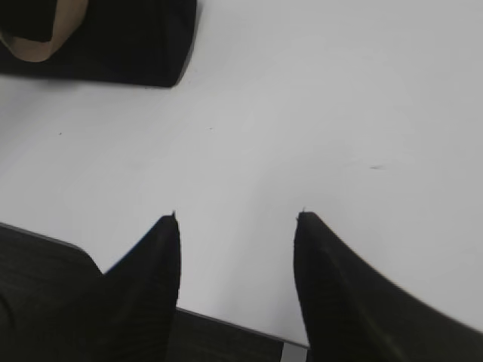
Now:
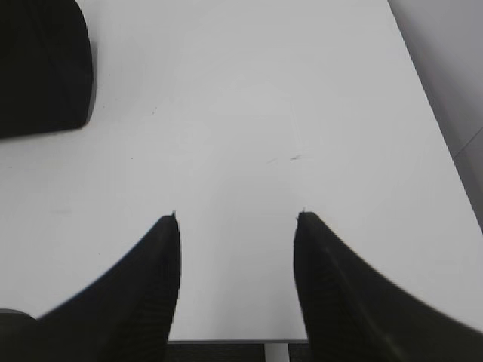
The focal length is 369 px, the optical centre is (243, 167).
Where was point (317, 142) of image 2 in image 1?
[406, 157]
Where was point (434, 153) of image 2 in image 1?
out of view
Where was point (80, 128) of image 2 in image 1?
[170, 87]
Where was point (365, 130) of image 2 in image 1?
[464, 156]
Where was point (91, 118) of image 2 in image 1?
[182, 80]
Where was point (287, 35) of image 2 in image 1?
[400, 32]
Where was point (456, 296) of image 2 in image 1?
out of view
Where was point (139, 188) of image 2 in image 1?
[213, 159]
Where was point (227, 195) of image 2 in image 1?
[296, 189]
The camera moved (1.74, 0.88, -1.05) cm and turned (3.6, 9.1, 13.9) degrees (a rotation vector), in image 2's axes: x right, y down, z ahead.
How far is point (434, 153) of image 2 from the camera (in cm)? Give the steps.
Same point in image 1: out of view, so can't triangulate
Depth by eye ≈ 40.4 cm
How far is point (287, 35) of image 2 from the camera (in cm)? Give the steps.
Same point in image 1: (400, 32)
Lens distortion: small
Corrected for the turn = (400, 32) rotated by (-3.6, -9.1, -13.9) degrees = (301, 38)
Parallax in x = 301 - 287 = 14 px
Pixels from centre = 301 - 243 = 58 px
Depth = (focal length · move right - pixels from centre · move ahead) / parallax = (369 · 1.74 - 58 · (-1.05)) / 14 = (642.06 - (-60.9)) / 14 = 702.96 / 14 = 50.2 cm
